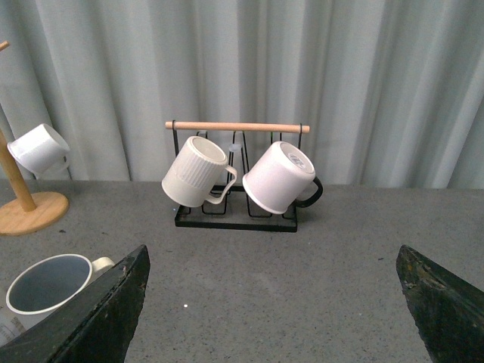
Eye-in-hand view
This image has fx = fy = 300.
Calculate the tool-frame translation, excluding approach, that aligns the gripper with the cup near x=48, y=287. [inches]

Left: 9.5 inches, then down: 8.4 inches.

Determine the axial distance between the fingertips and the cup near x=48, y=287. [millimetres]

Around 170 millimetres.

